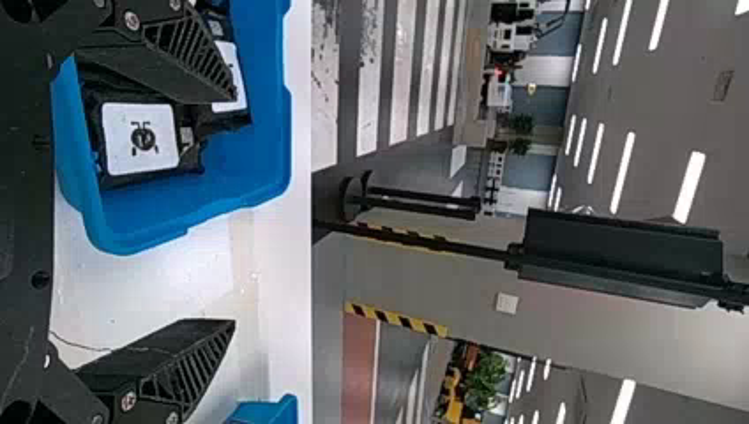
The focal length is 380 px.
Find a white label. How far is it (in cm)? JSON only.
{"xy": [138, 124], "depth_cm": 31.4}
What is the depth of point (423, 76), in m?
4.069
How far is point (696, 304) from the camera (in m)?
1.530
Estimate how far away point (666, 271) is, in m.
1.496
